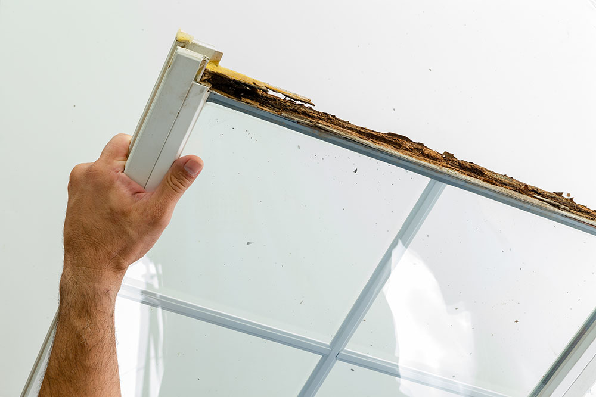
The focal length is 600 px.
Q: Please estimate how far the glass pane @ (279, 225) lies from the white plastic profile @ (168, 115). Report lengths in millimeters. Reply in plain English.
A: approx 225 mm
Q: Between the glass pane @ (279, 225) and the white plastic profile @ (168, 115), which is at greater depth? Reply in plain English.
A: The glass pane is further.
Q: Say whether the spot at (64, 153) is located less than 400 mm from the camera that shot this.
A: Nope
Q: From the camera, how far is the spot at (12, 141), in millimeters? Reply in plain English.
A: It's about 725 mm away.
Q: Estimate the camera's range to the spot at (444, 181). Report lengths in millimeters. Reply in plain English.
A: Estimated at 648 mm.
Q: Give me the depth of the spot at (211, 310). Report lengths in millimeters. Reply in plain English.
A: Maybe 695 mm.
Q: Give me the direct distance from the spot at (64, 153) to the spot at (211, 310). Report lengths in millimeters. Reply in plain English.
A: Roughly 265 mm.
